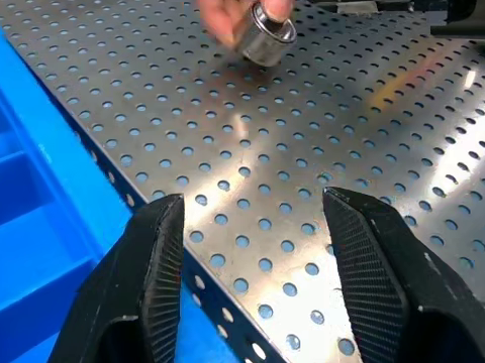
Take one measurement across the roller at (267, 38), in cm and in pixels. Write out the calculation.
True span ≈ 3.2 cm
Edge pixels: (242, 24), (285, 49)
Apparent span = sqrt((285 - 242)^2 + (49 - 24)^2) = 50 px
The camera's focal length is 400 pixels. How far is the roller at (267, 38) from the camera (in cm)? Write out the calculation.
Distance from the camera = focal length * true span / apparent span = 400 * 3.2 / 50 = 25.6 cm
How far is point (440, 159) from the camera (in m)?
0.250
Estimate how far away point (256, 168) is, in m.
0.231
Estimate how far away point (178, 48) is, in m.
0.308
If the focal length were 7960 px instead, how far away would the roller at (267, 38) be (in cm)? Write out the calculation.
Distance from the camera = focal length * true span / apparent span = 7960 * 3.2 / 50 = 509.4 cm
